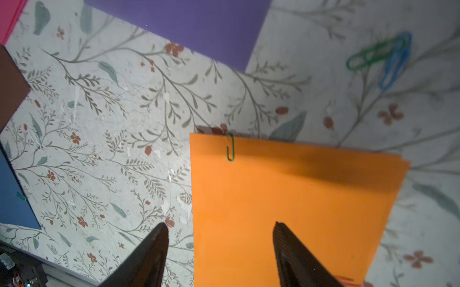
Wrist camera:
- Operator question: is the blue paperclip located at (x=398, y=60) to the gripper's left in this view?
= no
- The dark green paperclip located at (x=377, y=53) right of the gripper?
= yes
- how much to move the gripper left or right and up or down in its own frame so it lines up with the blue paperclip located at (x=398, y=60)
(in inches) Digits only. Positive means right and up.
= 3.9, 3.4
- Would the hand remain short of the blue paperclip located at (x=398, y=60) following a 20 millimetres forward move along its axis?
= yes
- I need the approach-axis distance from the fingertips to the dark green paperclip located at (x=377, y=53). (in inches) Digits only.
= 1.7
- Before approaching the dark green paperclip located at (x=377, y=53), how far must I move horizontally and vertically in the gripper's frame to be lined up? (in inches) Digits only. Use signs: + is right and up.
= 3.5, 3.5
